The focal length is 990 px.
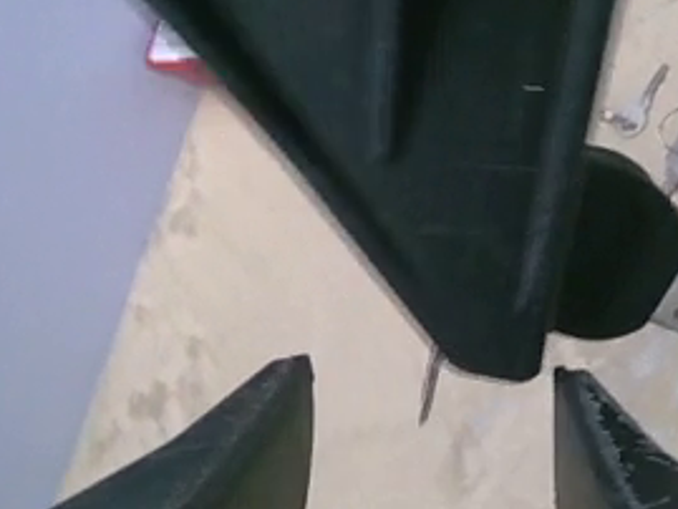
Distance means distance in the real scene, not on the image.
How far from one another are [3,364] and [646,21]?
1.585 feet

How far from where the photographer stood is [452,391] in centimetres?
45.6

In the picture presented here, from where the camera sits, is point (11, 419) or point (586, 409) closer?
point (586, 409)

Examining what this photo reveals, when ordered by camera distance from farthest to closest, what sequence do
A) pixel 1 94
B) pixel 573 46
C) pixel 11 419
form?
1. pixel 11 419
2. pixel 1 94
3. pixel 573 46

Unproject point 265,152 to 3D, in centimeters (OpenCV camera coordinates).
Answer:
(-4.4, -6.5, 63.5)

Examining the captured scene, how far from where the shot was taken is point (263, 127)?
0.119m

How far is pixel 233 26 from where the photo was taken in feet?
0.380

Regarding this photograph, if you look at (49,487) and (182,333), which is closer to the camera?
(182,333)

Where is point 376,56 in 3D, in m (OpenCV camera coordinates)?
(0.005, -0.023, 0.113)

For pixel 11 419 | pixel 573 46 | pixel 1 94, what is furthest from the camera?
pixel 11 419

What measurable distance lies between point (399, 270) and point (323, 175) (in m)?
0.016

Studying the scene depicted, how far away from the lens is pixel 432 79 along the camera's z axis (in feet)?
0.374

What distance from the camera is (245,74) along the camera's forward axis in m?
0.116

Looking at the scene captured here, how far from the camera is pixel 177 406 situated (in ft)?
2.093

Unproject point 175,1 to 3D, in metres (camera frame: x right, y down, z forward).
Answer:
(-0.018, -0.028, 0.112)

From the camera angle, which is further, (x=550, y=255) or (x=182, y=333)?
(x=182, y=333)

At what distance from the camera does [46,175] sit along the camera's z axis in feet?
2.234

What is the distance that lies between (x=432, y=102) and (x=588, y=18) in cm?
2.1

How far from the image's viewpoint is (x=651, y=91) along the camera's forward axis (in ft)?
1.335

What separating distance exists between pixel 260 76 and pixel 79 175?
0.600 metres

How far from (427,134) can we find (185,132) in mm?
623

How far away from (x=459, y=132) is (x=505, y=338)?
1.16 inches

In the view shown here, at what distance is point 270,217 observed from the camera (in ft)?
2.003
